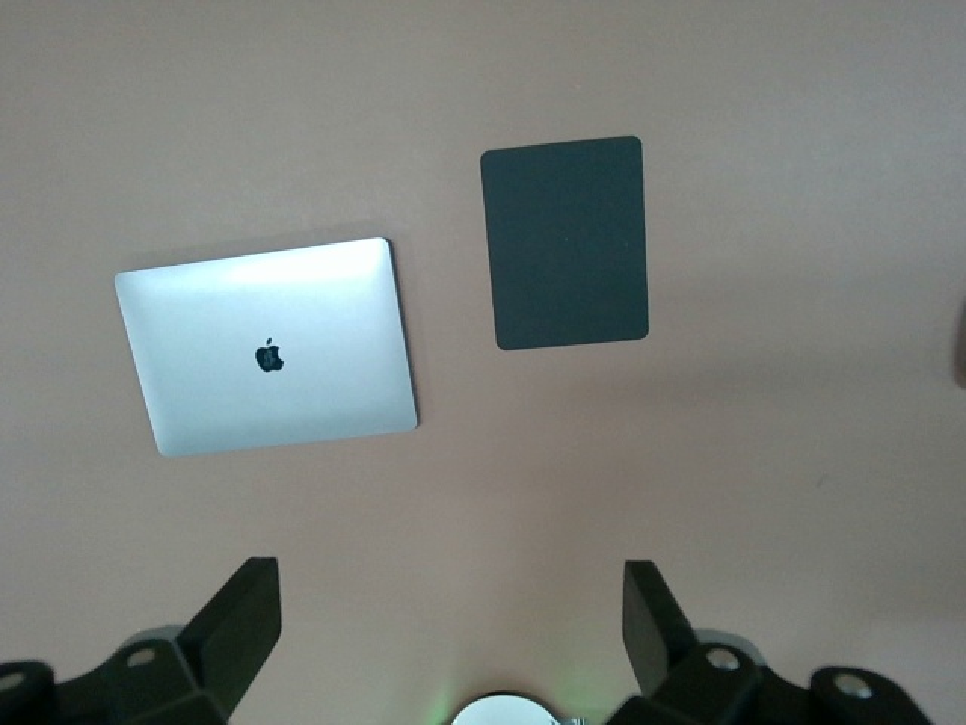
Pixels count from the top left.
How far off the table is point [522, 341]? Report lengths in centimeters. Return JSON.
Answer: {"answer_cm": 0}
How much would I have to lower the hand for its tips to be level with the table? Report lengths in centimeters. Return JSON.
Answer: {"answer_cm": 48}
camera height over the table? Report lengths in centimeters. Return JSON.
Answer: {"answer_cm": 63}
